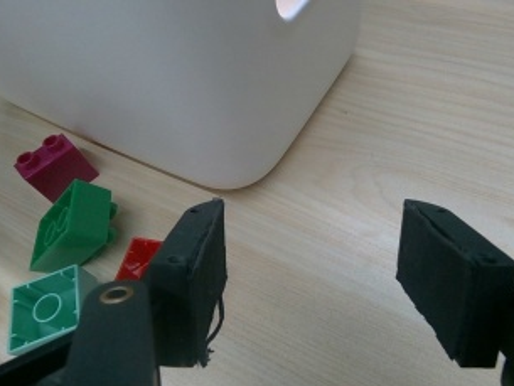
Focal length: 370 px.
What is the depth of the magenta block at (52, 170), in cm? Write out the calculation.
True size ~ 3.1 cm
Endpoints: (35, 186), (77, 149)
Size in the image = sqrt((77 - 35)**2 + (186 - 149)**2) = 56 px
Distance from the camera = focal length * true size / size in the image = 370 * 3.1 / 56 = 20.5 cm
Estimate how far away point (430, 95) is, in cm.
23.9
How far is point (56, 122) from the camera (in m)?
0.247
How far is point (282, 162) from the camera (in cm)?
22.2
